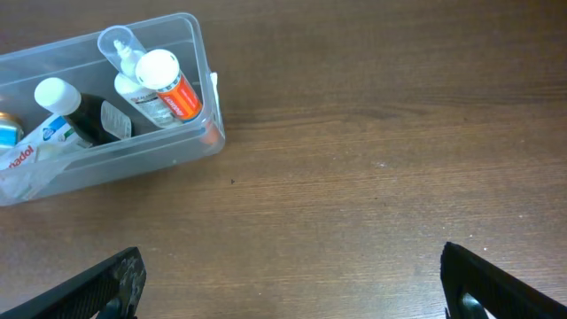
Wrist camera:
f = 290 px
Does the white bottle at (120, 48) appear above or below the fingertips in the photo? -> above
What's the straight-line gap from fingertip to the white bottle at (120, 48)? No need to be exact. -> 23 cm
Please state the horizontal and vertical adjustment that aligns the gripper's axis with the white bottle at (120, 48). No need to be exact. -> 13 cm to the left, 6 cm up
